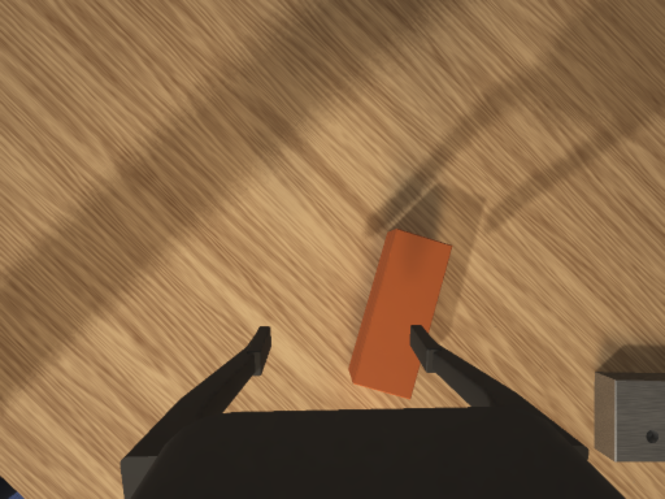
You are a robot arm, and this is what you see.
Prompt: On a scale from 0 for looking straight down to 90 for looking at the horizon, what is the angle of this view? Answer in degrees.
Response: 4

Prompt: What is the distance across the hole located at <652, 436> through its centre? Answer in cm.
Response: 1

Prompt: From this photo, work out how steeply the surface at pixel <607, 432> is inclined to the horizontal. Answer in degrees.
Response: 90

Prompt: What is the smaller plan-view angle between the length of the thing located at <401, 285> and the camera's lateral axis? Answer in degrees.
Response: 74

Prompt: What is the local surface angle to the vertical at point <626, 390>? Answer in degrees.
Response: 90

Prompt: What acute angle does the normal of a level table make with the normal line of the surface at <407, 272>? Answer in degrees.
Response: 0

